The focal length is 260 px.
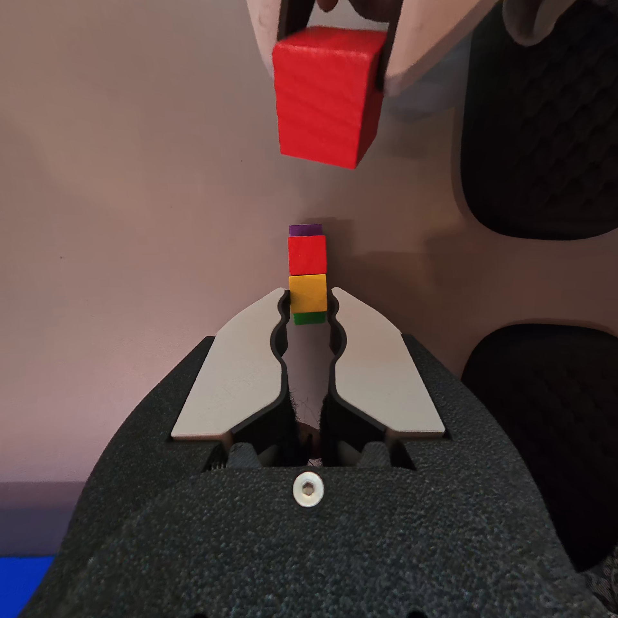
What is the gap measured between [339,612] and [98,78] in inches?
10.27

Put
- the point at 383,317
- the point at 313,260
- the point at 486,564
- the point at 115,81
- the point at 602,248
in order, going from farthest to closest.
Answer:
the point at 602,248 > the point at 115,81 > the point at 313,260 > the point at 383,317 > the point at 486,564

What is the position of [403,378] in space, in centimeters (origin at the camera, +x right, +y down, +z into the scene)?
(2.8, 2.1, 7.7)

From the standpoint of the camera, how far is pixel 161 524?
45mm

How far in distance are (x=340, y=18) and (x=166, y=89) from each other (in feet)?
0.389

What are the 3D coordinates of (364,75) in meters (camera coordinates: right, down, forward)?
(0.010, -0.044, 0.049)

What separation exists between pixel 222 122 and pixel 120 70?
0.222 ft

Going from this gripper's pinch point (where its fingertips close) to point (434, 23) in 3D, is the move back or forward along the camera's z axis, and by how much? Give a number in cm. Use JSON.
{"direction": "back", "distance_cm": 9.7}

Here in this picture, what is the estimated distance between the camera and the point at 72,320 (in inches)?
6.84

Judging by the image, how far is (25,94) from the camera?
6.27 inches

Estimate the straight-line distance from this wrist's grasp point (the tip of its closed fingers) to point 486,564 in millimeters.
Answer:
118

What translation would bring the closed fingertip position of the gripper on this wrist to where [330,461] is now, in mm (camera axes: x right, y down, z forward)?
(16, 122, 48)

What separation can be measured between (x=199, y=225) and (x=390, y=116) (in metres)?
0.146

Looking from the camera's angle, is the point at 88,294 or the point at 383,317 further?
the point at 88,294

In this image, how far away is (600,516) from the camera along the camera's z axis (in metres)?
0.185

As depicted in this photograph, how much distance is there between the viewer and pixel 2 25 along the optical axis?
0.509ft

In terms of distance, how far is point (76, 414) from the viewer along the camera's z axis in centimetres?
18.0

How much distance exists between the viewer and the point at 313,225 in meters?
0.156

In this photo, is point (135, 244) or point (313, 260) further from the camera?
point (135, 244)

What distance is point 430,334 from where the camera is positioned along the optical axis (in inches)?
7.38

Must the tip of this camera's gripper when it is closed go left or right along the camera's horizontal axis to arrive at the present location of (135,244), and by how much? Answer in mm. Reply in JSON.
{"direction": "left", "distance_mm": 114}

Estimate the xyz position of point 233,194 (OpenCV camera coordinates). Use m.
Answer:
(-0.050, -0.076, 0.172)

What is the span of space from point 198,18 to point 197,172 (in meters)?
0.091

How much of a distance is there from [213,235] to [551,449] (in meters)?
0.274

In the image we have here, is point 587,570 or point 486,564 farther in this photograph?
point 587,570

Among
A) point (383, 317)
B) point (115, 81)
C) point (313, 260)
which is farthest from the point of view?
point (115, 81)

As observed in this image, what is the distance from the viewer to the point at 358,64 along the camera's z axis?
0.048 metres
